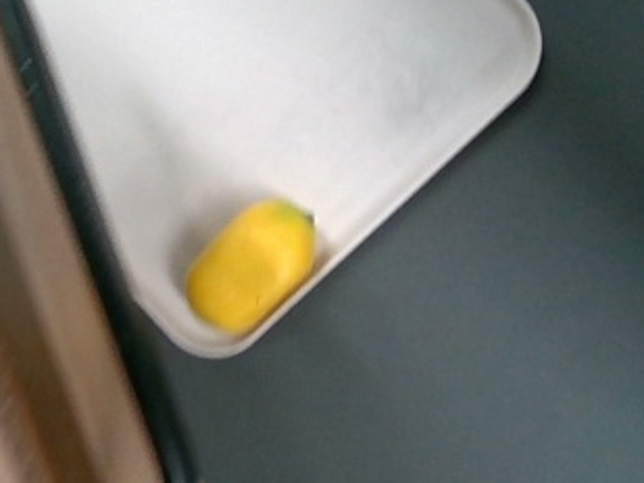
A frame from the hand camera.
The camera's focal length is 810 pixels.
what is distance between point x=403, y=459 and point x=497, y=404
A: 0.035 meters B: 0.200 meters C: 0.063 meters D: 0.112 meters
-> C
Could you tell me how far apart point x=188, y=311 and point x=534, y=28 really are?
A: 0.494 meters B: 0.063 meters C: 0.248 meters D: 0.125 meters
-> C
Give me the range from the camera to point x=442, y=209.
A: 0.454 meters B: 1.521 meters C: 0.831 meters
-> A
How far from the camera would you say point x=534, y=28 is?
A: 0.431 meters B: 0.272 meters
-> A
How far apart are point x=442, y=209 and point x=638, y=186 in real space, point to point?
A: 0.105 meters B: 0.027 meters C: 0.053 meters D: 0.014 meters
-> A
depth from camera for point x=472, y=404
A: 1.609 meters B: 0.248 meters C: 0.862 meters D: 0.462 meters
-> D
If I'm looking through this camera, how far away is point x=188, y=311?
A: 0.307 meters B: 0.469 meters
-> B
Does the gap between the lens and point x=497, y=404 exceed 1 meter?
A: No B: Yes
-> A
